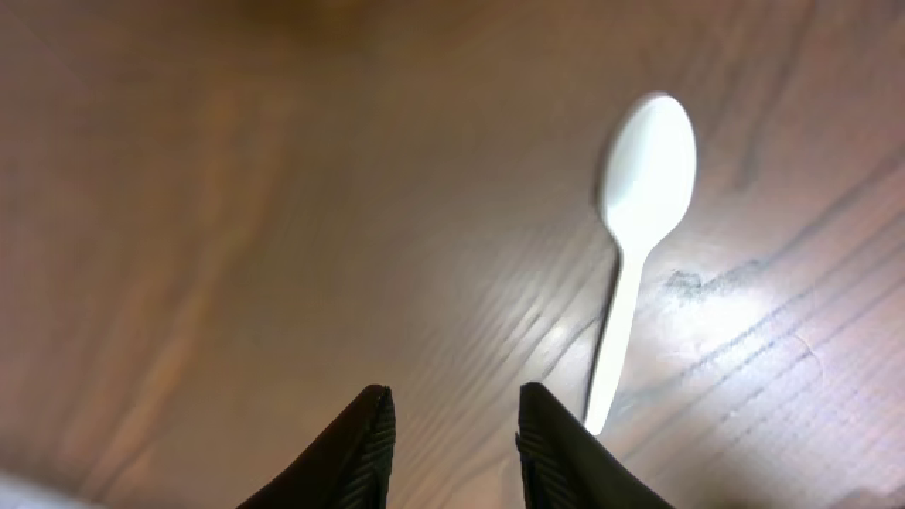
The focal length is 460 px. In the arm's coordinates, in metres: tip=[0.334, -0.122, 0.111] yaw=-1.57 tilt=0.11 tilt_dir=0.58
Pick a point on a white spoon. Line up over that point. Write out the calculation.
White spoon: at (645, 190)
Going straight down, the gripper lands at: (465, 239)
Error right in the picture ≈ 0.076 m
Error up in the picture ≈ 0.026 m
Picture right, in the arm's axes = (cos(yaw), sin(yaw)) = (cos(-1.57), sin(-1.57)) = (0.001, -1.000)
Picture up, in the arm's axes = (-sin(yaw), cos(yaw)) = (1.000, 0.001)
Move = error right · picture right + error up · picture up = 0.076 · (0.001, -1.000) + 0.026 · (1.000, 0.001) = (0.026, -0.076) m
Target = tip + move = (0.334, -0.122) + (0.026, -0.076) = (0.360, -0.198) m
Length of the move = √(0.026² + (-0.076)²) = 0.080 m
Lined up to begin with (within 0.02 m)? 0.080 ≥ 0.02, so no
